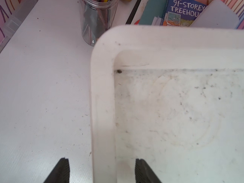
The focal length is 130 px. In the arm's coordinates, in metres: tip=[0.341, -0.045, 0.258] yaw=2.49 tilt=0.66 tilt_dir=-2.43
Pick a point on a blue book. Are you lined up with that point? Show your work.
Blue book: at (183, 11)
Spot straight below the gripper: (106, 166)
Gap right in the picture ≈ 0.254 m
Gap up in the picture ≈ 0.317 m
Picture right, in the arm's axes = (cos(yaw), sin(yaw)) = (cos(2.49), sin(2.49)) = (-0.795, 0.606)
Picture up, in the arm's axes = (-sin(yaw), cos(yaw)) = (-0.606, -0.795)
Move = gap right × picture right + gap up × picture up = 0.254 × (-0.795, 0.606) + 0.317 × (-0.606, -0.795) = (-0.394, -0.098) m
New position = tip + move = (0.341, -0.045) + (-0.394, -0.098) = (-0.053, -0.143) m
Distance to move = √((-0.394)² + (-0.098)²) = 0.406 m
Lined up (within 0.02 m)? 0.406 ≥ 0.02, so no
